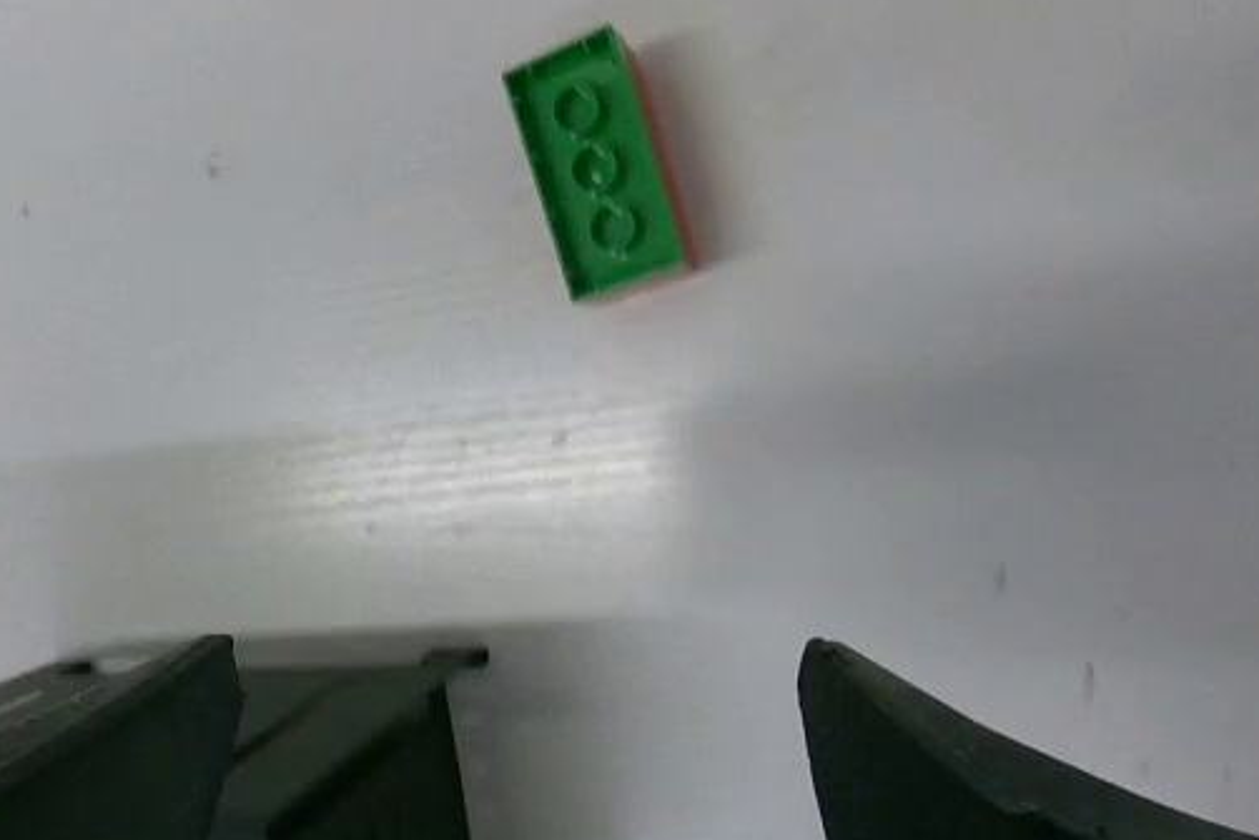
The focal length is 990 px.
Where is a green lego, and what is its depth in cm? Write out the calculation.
Position in the image: (578, 101)
Edges: (562, 45), (634, 282)
Span in the image = √((634 - 562)² + (282 - 45)²) = 248 px
Actual span ≈ 6.5 cm
Depth = focal length × actual span / span in the image = 990 × 6.5 / 248 = 25.9 cm
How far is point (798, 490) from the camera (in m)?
0.29
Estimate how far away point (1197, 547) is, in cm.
26.0
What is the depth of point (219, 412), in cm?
34.5
